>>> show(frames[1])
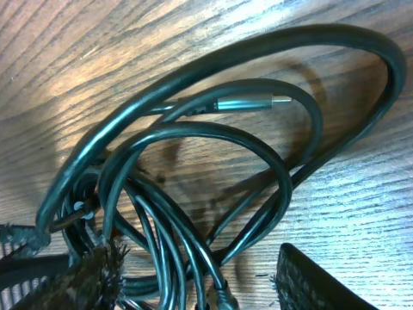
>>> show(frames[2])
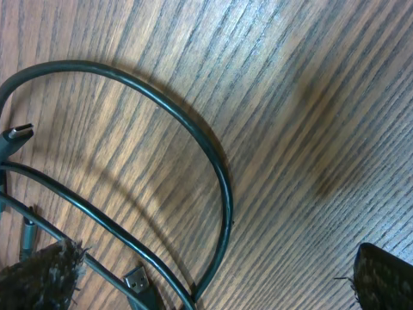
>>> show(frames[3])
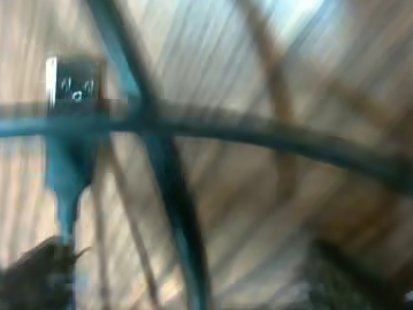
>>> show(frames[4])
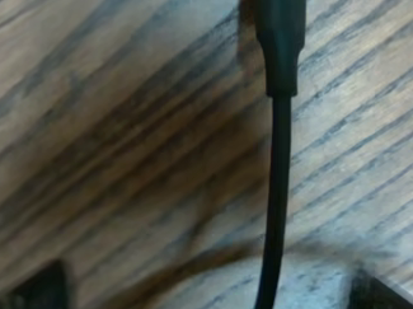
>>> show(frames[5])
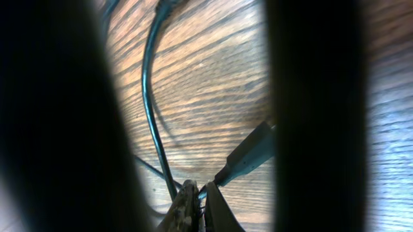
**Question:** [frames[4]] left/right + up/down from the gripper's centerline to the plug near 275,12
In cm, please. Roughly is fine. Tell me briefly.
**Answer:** 1cm right and 6cm up, then it's aligned.

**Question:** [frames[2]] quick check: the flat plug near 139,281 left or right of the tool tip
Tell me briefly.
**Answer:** Hmm, left.

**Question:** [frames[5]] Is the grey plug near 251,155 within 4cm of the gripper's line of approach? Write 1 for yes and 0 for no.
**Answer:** 1

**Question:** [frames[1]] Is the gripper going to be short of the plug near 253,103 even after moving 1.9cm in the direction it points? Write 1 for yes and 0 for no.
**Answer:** 1

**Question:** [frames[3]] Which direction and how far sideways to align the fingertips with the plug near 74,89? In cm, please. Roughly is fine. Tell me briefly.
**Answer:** It comes to 4cm left.

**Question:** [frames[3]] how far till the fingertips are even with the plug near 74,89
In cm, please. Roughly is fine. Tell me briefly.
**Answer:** Estimated 3cm.

